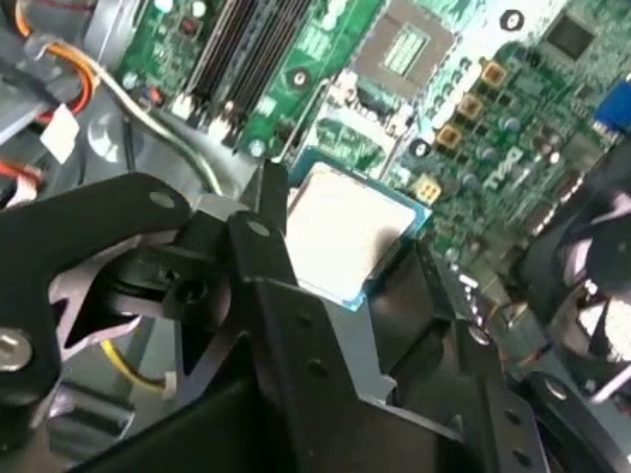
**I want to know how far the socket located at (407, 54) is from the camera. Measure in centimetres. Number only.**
28.0

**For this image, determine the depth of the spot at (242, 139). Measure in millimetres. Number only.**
301

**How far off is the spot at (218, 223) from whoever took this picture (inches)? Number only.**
4.6

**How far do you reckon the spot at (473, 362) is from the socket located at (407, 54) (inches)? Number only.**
8.1

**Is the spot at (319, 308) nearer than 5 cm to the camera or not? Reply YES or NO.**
NO.

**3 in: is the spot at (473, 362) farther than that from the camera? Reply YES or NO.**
YES.

